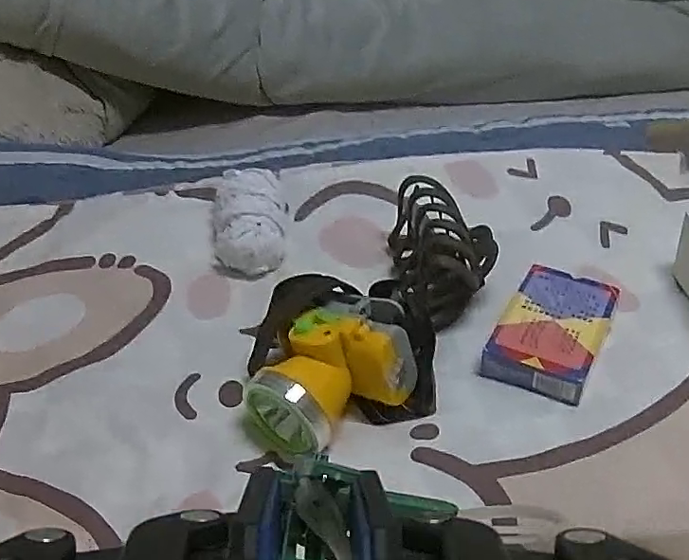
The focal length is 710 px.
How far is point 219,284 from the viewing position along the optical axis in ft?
1.49

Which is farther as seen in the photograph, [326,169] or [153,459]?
[326,169]

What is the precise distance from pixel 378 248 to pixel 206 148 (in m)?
0.25

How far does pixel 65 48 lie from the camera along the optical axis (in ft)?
1.92

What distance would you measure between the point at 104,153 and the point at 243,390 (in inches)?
11.56

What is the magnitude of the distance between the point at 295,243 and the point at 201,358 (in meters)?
0.12

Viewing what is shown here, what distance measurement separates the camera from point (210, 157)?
60.3 centimetres

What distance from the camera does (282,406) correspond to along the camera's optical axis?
0.34 m

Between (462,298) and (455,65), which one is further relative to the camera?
(455,65)

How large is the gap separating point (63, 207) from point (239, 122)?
223 millimetres

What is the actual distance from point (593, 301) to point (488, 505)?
0.500 feet

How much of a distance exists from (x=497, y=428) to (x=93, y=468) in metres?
0.21

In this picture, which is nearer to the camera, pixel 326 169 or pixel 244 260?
pixel 244 260

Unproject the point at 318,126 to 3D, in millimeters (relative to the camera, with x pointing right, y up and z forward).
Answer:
(-23, 145, 657)

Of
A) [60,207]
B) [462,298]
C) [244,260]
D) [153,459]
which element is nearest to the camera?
[153,459]

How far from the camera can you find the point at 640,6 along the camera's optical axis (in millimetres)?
688

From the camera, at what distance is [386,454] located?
34.7 cm

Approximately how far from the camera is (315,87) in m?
0.66

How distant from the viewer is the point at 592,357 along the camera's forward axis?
0.37 meters

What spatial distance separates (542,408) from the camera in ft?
1.20

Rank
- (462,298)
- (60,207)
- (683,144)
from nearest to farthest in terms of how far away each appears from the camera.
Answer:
1. (683,144)
2. (462,298)
3. (60,207)

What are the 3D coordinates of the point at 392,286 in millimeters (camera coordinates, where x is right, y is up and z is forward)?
(26, -4, 380)

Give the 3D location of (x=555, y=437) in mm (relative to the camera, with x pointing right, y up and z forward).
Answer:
(110, -80, 348)
